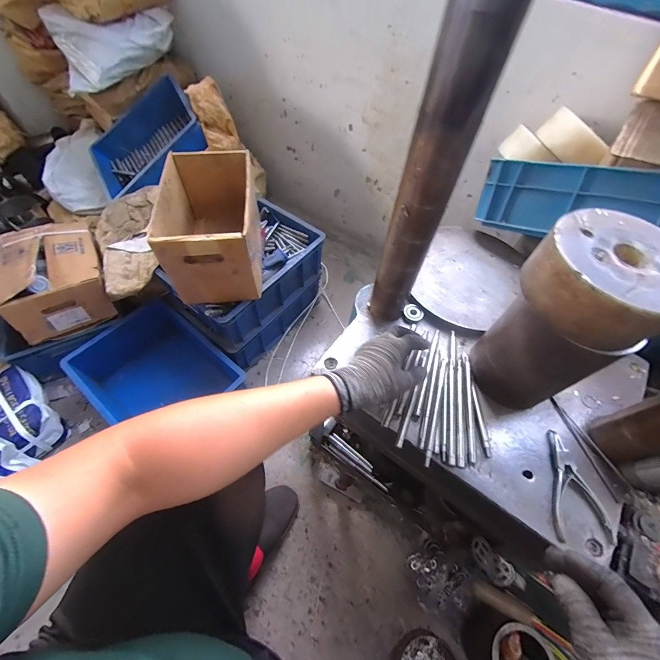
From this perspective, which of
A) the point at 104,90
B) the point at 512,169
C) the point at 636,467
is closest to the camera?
the point at 636,467

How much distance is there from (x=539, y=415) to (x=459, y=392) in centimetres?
13.3

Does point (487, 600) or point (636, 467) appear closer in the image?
point (636, 467)

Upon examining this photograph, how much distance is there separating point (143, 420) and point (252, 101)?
1.23m

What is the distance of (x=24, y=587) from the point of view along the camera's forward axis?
21.4cm

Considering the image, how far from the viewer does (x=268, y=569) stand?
2.362ft

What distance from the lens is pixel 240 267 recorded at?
66.7cm

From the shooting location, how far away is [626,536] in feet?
1.61

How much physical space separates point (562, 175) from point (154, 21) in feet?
4.04

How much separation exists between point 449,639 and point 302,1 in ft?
5.15

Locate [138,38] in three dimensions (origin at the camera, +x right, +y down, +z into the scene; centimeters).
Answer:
(-59.2, -90.1, 97.6)

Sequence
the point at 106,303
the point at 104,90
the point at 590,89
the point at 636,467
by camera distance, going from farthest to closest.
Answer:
the point at 104,90
the point at 106,303
the point at 590,89
the point at 636,467

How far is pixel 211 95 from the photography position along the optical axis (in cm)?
96.6

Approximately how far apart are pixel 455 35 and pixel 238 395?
1.313 ft

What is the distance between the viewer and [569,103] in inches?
26.96

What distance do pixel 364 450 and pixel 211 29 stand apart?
144.6cm

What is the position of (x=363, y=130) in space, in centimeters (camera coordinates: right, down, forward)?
(10.5, -62.4, 98.7)

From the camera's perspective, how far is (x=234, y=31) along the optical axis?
3.415 feet

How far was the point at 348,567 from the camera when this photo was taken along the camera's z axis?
728mm

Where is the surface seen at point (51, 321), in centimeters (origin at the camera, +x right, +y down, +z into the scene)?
(-70.5, -2.2, 79.7)

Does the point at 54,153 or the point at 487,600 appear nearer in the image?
the point at 487,600

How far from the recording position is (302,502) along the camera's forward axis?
0.79 meters

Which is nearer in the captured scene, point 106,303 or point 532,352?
point 532,352
